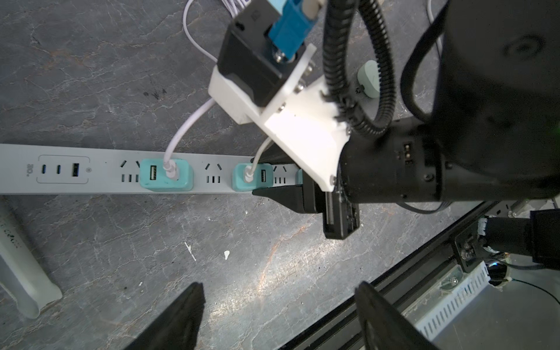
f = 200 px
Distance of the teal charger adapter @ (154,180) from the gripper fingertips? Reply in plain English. Looks like 15.2 centimetres.
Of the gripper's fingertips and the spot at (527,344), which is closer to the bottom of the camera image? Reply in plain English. The spot at (527,344) is nearer the bottom of the camera image than the gripper's fingertips.
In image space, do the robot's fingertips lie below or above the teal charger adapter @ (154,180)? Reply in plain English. The robot's fingertips appear below the teal charger adapter @ (154,180) in the shot.
